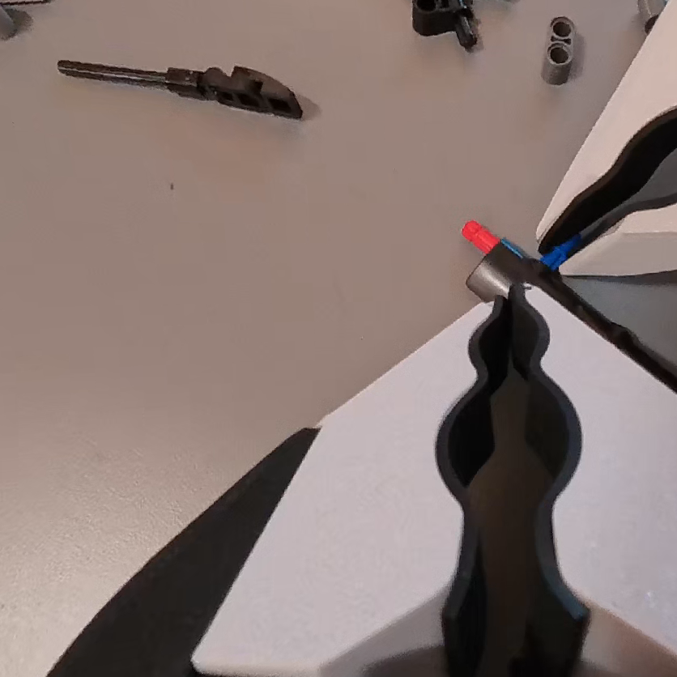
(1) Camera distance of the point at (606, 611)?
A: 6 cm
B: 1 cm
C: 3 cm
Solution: A
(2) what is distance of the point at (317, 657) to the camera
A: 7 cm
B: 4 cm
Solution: A
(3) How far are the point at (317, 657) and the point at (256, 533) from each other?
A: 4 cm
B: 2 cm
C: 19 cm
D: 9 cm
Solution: B
